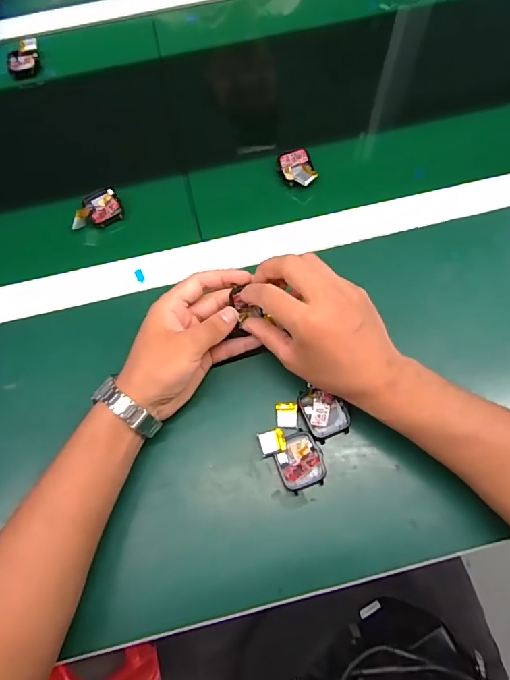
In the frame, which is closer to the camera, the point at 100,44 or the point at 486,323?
the point at 486,323

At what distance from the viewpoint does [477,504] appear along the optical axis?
348 millimetres

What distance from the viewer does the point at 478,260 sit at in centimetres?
43.2

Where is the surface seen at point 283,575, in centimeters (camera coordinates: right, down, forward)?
(2.3, 18.7, 34.3)

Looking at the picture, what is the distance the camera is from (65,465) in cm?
32.0

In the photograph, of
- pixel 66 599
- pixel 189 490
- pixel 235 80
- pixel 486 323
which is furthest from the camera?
pixel 235 80

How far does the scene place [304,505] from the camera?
0.362 metres

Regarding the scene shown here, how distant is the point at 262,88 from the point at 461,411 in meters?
1.001

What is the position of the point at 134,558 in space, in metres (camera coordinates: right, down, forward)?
(-0.096, 0.174, 0.345)

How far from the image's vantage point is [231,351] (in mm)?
389

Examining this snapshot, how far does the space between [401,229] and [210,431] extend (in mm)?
284

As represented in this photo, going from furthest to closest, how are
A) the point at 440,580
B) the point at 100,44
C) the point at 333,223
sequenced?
the point at 100,44, the point at 440,580, the point at 333,223

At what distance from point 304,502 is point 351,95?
94.1 centimetres

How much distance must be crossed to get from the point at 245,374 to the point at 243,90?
925 mm

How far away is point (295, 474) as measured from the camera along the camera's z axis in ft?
1.179

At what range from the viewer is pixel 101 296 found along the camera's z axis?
0.436m

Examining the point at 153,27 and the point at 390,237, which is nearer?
the point at 390,237

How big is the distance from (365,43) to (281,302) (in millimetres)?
845

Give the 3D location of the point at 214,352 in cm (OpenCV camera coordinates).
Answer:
(-3.7, 1.1, 39.1)

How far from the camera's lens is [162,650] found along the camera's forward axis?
0.526 meters

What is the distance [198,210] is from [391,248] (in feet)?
0.693

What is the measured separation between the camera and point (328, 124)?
3.442 ft

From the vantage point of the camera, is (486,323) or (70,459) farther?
(486,323)
